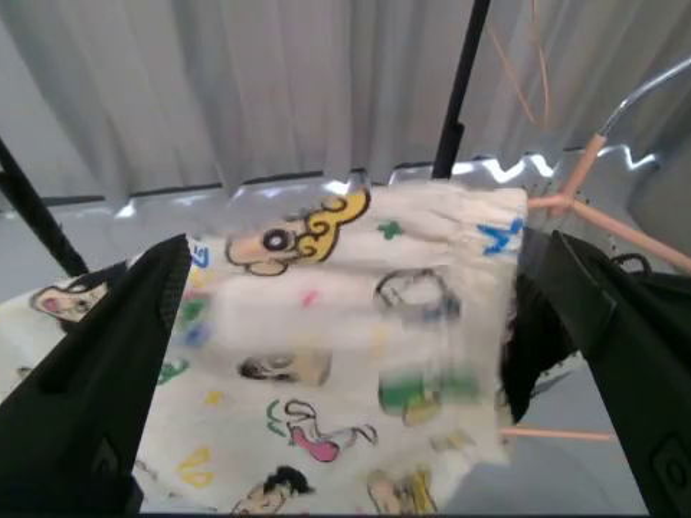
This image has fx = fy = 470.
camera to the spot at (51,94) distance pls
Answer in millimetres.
around 1284 mm
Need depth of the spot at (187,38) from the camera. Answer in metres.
around 1.262 m
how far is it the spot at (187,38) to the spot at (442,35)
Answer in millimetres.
around 715 mm
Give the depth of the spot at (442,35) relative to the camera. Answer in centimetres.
around 133.2 cm
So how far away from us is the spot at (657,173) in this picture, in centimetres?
around 159.7 cm
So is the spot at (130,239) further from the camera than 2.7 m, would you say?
no
